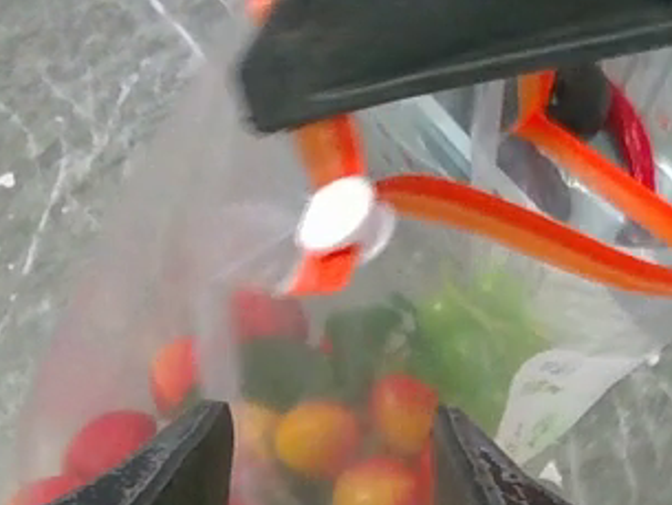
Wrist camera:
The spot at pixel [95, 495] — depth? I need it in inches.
4.2 in
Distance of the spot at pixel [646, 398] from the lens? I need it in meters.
0.449 m
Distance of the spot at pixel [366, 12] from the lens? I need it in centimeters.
14.7 cm
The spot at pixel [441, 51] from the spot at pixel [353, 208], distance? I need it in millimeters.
33 mm
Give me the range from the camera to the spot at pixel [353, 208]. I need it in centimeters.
16.2 cm
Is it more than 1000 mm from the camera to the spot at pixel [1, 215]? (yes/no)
No
